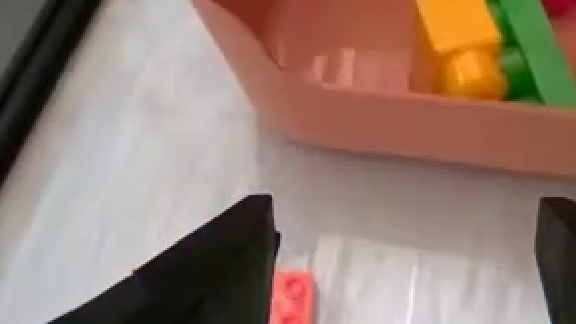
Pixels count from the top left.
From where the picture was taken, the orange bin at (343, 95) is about 0.283 meters away.
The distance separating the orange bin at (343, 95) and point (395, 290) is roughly 0.094 meters.
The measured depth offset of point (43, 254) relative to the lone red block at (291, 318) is 0.049 meters.
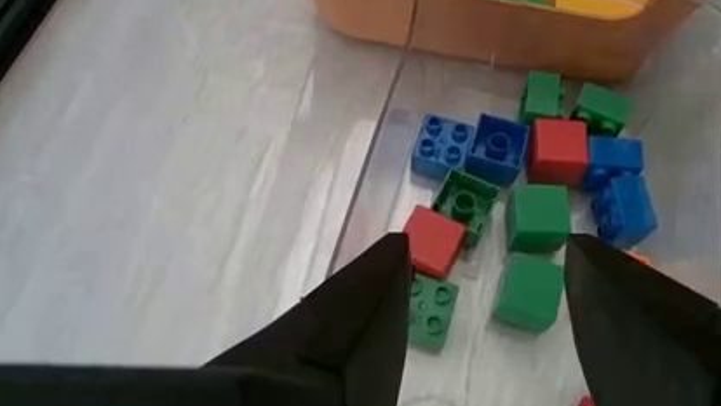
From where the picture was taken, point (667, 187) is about 0.340 meters away.
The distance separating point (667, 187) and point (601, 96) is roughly 0.072 meters.
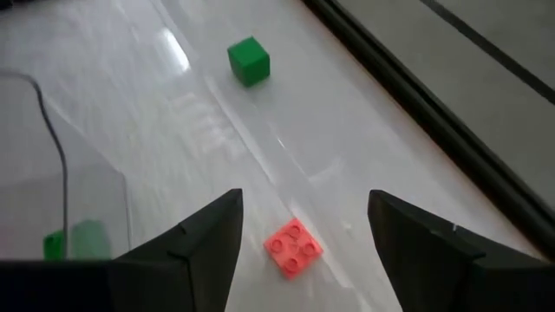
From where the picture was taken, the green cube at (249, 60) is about 0.268 meters away.
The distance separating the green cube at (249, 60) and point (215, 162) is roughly 0.103 meters.
